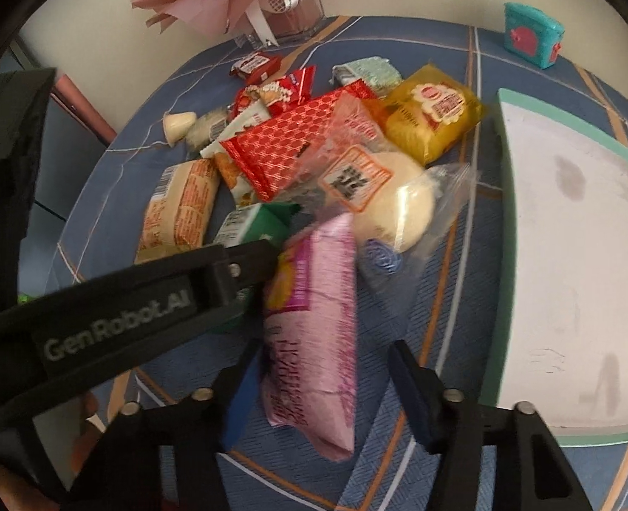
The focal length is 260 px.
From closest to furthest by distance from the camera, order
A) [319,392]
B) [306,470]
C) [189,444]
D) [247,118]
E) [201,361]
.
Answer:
[189,444] < [319,392] < [306,470] < [201,361] < [247,118]

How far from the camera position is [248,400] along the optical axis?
0.273ft

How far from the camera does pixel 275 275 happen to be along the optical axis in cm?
11.0

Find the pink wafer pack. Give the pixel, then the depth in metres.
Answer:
[312, 337], 0.092 metres

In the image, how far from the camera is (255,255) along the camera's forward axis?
0.351 ft

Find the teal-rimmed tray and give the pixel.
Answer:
(529, 102)

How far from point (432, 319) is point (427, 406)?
6.1 centimetres

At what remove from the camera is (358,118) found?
12.4 cm

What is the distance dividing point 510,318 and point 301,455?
129 mm

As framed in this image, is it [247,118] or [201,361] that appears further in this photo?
[247,118]

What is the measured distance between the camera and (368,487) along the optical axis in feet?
0.31

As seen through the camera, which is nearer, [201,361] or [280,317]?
[280,317]

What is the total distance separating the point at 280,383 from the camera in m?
0.09

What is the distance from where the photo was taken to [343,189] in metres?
0.11

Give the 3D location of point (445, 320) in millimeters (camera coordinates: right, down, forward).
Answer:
(67, 32, 119)

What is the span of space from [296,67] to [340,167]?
0.24 m

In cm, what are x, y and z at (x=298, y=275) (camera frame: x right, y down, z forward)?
(-0.6, 0.8, 10.1)

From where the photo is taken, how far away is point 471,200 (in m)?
0.14

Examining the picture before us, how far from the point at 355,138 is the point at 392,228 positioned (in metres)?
0.05
